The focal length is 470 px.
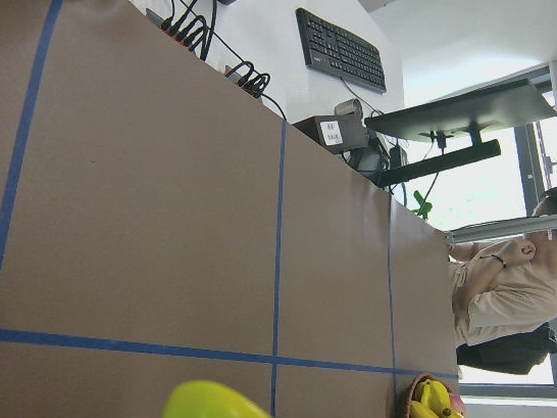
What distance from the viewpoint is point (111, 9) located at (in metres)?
0.567

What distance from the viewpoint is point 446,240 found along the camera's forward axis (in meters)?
1.389

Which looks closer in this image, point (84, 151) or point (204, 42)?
point (84, 151)

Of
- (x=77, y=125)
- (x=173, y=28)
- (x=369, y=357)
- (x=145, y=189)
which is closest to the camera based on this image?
(x=77, y=125)

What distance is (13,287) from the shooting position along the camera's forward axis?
420 mm

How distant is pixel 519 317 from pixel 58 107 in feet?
6.192

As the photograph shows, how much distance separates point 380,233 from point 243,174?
450 millimetres

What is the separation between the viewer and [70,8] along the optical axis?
522 mm

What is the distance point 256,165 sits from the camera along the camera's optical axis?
73.4 cm

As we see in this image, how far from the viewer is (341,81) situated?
125.9 centimetres

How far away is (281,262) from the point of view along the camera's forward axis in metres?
0.737

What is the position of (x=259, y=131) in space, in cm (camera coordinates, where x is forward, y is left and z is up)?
(75.8, 3.0, 12.3)

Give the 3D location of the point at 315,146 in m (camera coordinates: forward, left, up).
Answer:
(0.890, -0.070, 0.117)

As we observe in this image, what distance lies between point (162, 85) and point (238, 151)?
148 mm

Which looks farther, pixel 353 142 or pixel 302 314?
pixel 353 142

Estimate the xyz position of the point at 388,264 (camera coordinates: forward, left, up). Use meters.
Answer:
(1.048, -0.243, -0.122)

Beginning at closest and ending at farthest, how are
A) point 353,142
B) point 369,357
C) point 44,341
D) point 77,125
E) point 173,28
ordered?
point 44,341 → point 77,125 → point 173,28 → point 369,357 → point 353,142

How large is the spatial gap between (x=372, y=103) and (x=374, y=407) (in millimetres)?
877

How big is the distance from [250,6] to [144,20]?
0.436 meters

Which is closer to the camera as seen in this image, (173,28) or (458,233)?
(173,28)

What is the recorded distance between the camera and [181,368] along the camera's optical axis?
0.545 metres

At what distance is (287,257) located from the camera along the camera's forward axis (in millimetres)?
752

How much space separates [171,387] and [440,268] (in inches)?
37.91
